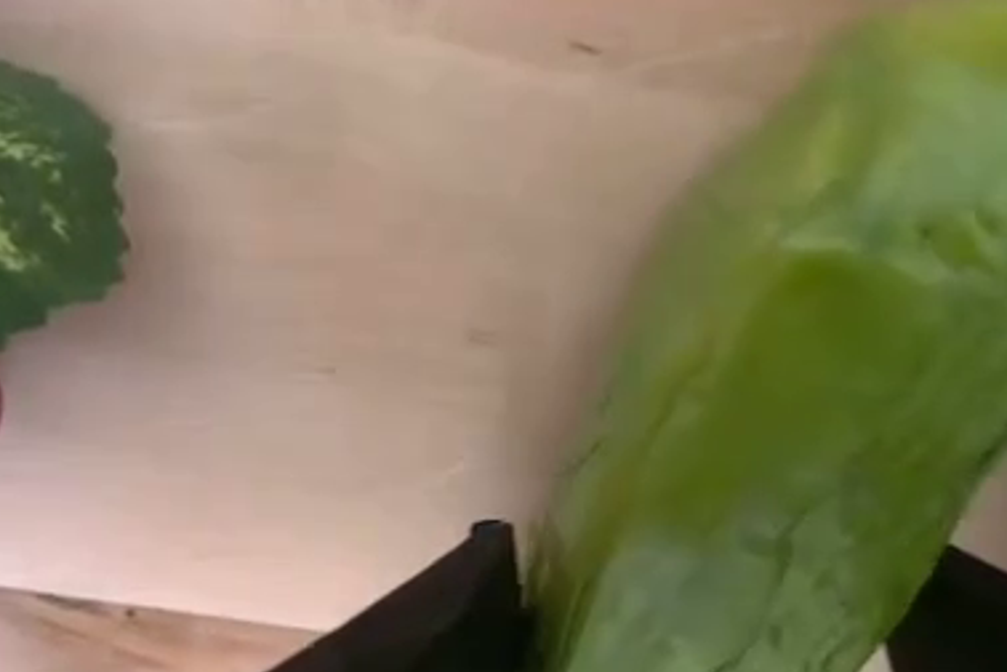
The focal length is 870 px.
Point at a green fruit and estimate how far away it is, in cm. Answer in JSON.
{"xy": [861, 297], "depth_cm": 7.1}
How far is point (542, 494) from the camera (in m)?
0.125
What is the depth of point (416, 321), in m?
0.110
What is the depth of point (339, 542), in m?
0.129
